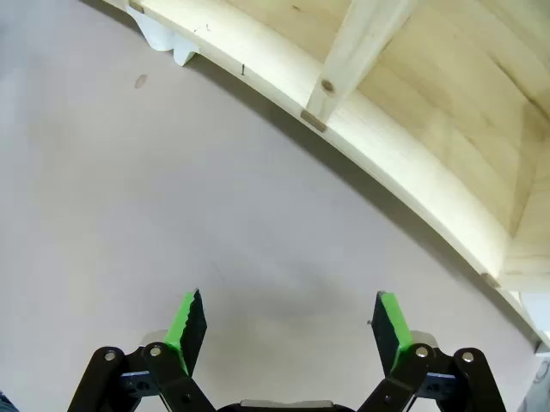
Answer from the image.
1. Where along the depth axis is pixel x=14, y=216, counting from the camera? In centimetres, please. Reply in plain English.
That's 22.8 centimeters.
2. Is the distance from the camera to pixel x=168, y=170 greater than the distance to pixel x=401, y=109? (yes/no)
Yes
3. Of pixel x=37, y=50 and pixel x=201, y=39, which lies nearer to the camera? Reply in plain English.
Pixel x=201, y=39 is closer.
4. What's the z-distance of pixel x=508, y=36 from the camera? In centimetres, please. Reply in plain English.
It's about 19.0 centimeters away.
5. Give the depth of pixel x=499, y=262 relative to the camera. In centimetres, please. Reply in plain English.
20.2 centimeters.
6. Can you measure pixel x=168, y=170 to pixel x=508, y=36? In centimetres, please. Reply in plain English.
About 33.3 centimeters apart.
